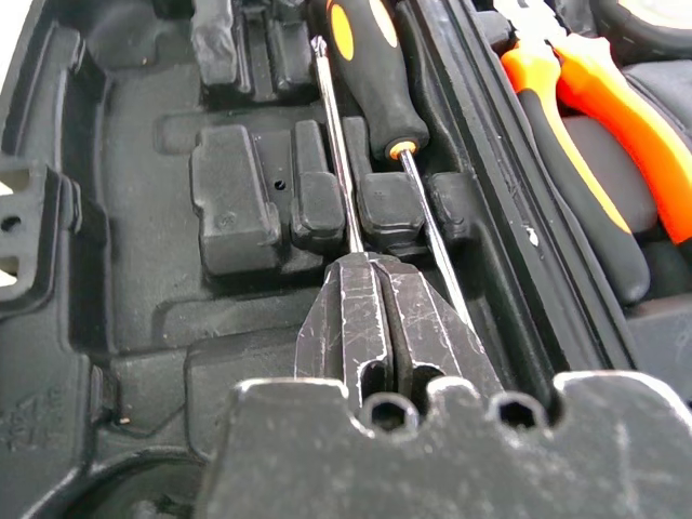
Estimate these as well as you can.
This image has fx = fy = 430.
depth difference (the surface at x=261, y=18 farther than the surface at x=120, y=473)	7.7 cm
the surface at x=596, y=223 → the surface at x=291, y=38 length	12.7 cm
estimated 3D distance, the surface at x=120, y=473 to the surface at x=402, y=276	7.8 cm
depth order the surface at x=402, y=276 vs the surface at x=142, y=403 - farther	The surface at x=142, y=403
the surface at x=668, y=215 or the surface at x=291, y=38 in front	The surface at x=668, y=215
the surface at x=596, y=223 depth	12.2 cm
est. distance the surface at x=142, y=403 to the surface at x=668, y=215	16.4 cm
